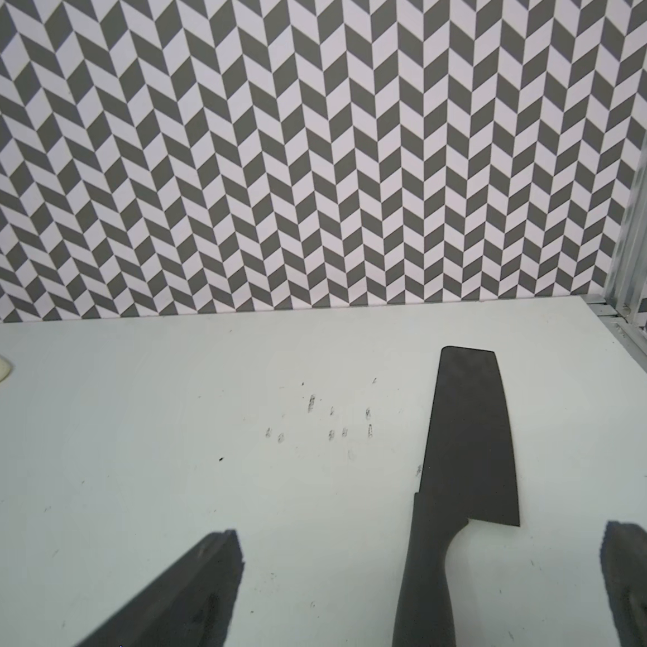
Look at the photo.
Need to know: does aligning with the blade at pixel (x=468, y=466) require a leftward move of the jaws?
No
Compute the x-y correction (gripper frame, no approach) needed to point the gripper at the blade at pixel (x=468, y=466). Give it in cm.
Shift 5.9 centimetres to the right and 11.7 centimetres down.
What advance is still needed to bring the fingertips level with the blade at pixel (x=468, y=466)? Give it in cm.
Around 13.3 centimetres to go.
